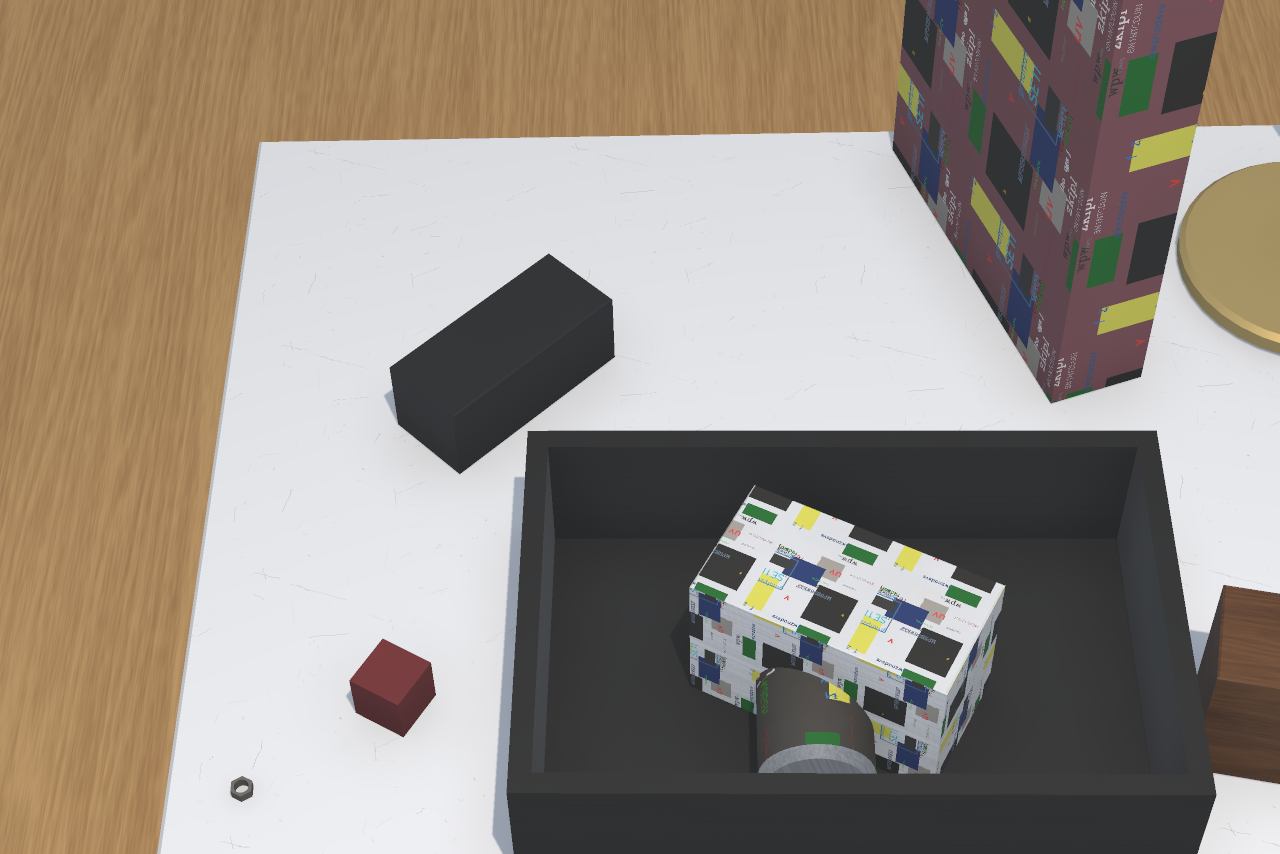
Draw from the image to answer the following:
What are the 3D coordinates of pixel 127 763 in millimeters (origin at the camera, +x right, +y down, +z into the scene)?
(-454, 298, 2080)

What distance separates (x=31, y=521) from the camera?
2.256 m

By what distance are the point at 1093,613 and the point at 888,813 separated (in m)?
0.190

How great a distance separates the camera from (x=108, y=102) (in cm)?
263.6

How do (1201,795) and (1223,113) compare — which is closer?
(1201,795)

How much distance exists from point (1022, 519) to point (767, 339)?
18.4 cm

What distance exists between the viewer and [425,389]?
118.0 centimetres

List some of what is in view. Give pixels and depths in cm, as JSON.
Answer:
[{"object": "nut", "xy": [240, 783], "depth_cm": 108.7}]

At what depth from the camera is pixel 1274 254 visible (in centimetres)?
127.4

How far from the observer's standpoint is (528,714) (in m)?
1.022

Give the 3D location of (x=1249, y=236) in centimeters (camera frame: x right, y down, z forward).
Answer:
(33.3, -10.4, 128.3)

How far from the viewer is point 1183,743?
3.307ft

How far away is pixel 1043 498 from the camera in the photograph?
114.3 centimetres

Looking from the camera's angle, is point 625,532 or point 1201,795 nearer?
point 1201,795

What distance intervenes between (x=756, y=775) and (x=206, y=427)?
1419 mm

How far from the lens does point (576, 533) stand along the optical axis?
1170mm

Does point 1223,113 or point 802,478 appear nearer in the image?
point 802,478

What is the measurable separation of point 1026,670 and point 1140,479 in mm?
106
